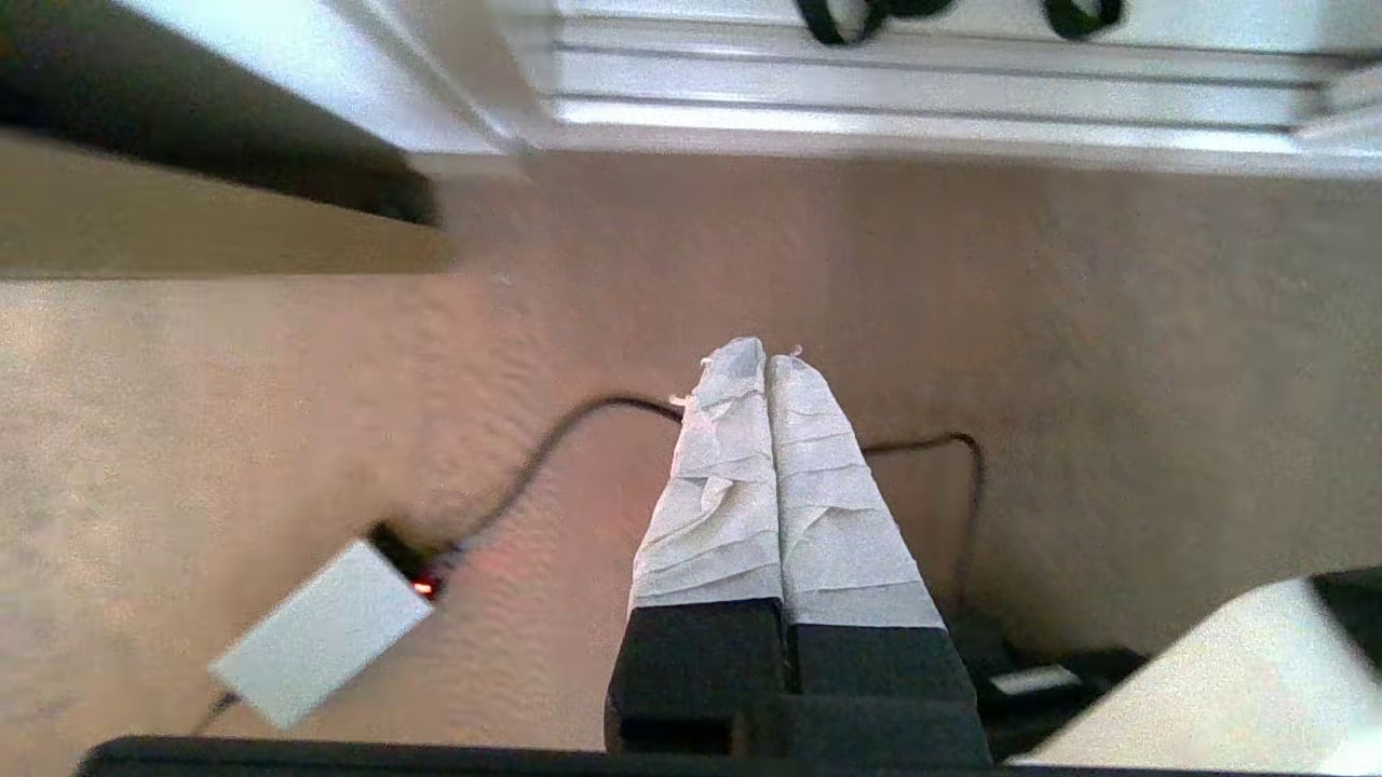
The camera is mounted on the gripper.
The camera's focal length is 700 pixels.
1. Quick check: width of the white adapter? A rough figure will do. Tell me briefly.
The physical width of the white adapter comes out to 4 in.
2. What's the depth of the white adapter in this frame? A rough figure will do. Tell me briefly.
The distance from the camera to the white adapter is 28 in.
